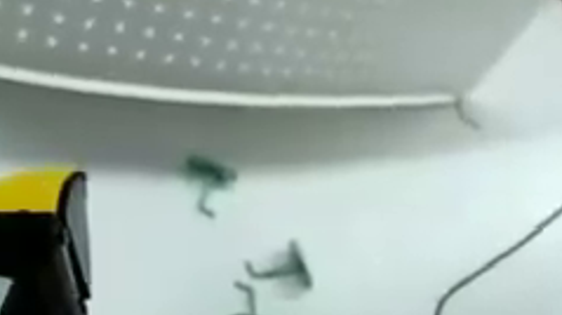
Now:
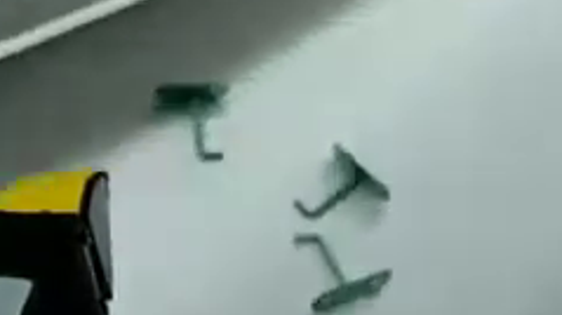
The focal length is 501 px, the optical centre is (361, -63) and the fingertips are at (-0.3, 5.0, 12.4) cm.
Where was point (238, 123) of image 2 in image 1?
[235, 201]
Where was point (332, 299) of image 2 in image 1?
out of view
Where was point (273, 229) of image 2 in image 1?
[224, 272]
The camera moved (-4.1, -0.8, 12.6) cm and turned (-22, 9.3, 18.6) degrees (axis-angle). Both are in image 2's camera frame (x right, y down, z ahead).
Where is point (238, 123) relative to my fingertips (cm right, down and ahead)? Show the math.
Same point in image 1: (235, 201)
Lens distortion: too large to triangulate
Depth: about 27.3 cm
Right of the camera: about -7.2 cm
Down from the camera: about 10.9 cm
Offset = (right, down, depth) - fingertips = (-7.2, 10.9, 27.3) - (-0.3, 5.0, 12.4) = (-6.9, 5.9, 14.9) cm
If I closed now, would that point be between the fingertips? no
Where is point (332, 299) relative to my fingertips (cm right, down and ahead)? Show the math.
Same point in image 1: out of view, so can't triangulate
Depth: about 19.4 cm
Right of the camera: about -1.4 cm
Down from the camera: about 17.4 cm
Offset = (right, down, depth) - fingertips = (-1.4, 17.4, 19.4) - (-0.3, 5.0, 12.4) = (-1.1, 12.4, 7.0) cm
If I closed now, would that point be between the fingertips? no
